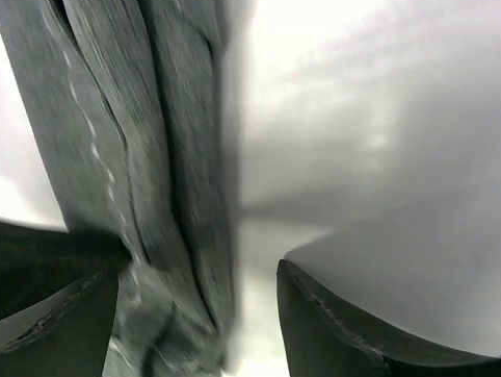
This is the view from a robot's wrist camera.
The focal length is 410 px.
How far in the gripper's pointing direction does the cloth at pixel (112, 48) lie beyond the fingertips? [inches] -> approx. 1.4 in
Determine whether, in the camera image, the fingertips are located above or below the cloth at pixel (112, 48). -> below
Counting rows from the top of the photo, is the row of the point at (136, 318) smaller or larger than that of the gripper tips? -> larger
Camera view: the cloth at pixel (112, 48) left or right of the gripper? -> left
